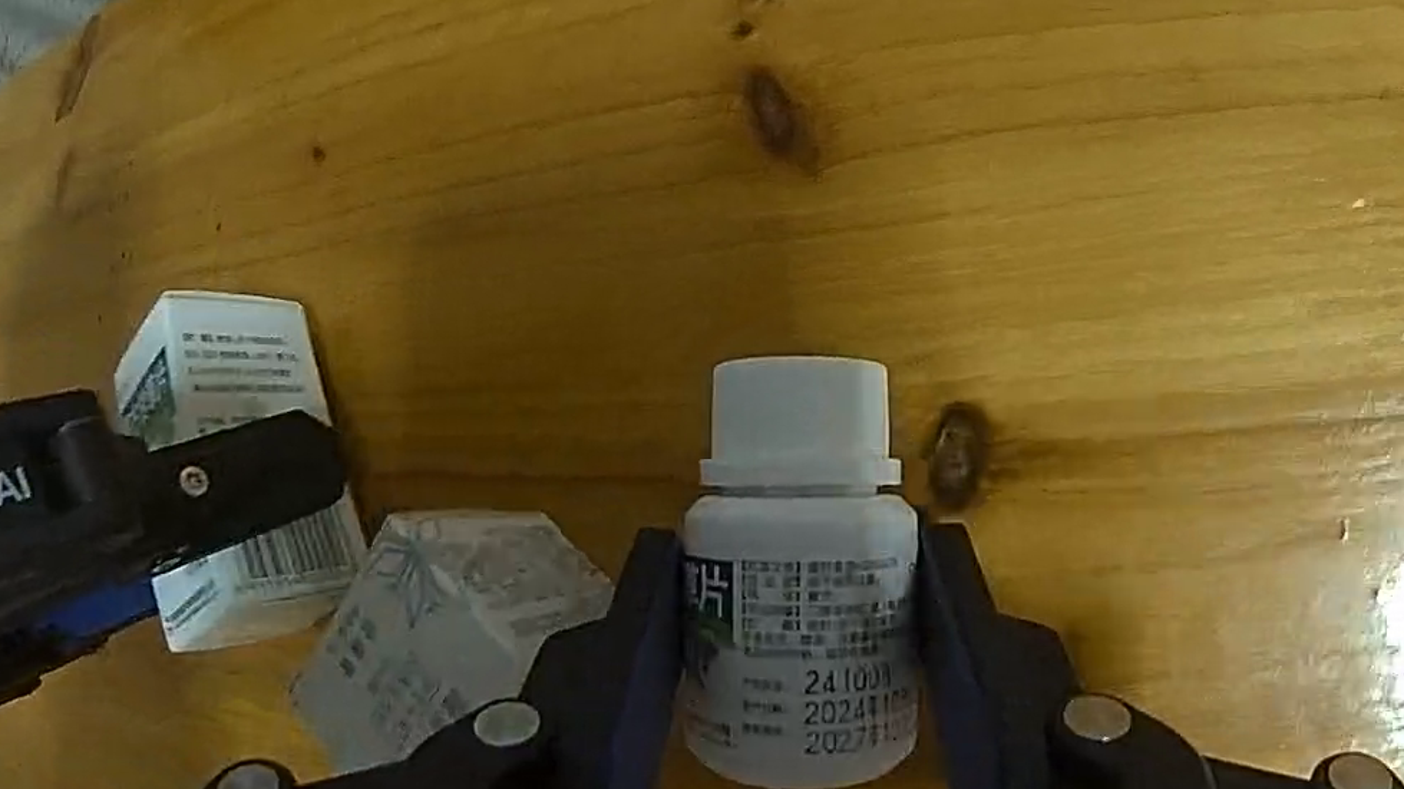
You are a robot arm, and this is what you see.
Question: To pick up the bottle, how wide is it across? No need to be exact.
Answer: 1 in

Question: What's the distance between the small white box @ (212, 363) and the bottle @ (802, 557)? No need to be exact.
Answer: 5 in

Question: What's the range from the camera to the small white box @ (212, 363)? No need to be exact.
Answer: 5 in

